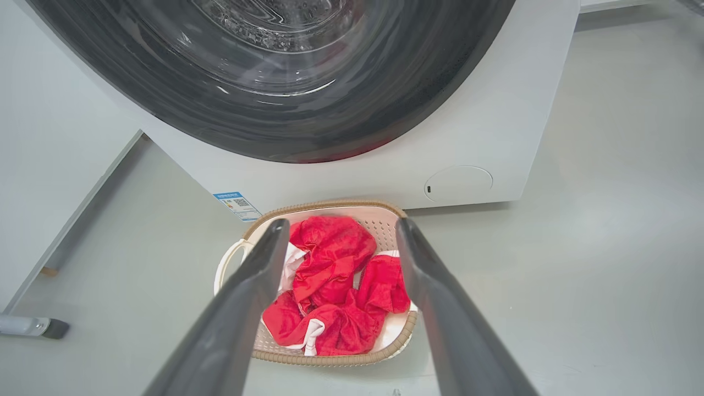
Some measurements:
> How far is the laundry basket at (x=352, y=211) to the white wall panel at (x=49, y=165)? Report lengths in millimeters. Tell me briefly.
That's roughly 1028 millimeters.
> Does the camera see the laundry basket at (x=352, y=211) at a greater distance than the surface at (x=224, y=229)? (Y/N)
N
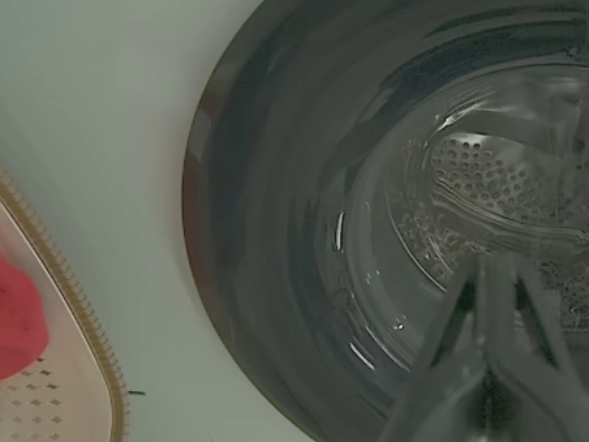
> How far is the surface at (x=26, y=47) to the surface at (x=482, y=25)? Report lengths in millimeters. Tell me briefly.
That's roughly 302 millimeters.
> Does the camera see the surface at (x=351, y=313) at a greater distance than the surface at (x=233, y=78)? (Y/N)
Y
